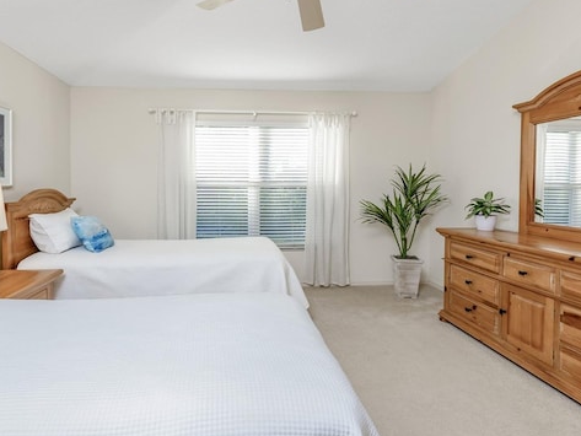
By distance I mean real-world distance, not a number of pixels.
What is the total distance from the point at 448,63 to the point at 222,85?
257 centimetres

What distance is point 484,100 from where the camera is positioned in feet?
13.1

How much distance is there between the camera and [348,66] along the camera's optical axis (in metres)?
4.29

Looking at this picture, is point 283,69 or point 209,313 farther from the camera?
point 283,69

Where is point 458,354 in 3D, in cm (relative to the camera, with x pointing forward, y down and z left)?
(299, 103, -127)

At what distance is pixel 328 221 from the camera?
4.83m

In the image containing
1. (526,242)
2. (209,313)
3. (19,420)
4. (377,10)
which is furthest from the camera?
(377,10)

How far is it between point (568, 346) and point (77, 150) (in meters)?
4.96

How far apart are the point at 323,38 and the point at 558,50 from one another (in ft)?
6.49

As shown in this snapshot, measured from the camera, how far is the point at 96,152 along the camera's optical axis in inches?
183

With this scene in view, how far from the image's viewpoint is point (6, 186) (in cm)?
325

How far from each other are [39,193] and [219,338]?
9.41ft

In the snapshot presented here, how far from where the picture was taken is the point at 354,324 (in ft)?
11.8

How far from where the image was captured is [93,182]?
15.3ft

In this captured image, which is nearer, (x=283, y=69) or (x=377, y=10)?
(x=377, y=10)

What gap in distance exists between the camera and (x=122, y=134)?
15.3 feet

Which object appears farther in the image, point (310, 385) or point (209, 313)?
point (209, 313)

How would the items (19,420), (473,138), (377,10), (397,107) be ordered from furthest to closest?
1. (397,107)
2. (473,138)
3. (377,10)
4. (19,420)

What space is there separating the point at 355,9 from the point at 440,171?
2.29 metres

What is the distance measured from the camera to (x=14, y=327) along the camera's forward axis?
1.52 metres

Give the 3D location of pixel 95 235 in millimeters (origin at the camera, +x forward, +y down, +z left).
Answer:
(3340, 142, 1641)

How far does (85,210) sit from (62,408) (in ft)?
13.7

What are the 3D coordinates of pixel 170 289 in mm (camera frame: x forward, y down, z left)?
(3031, 541, 916)
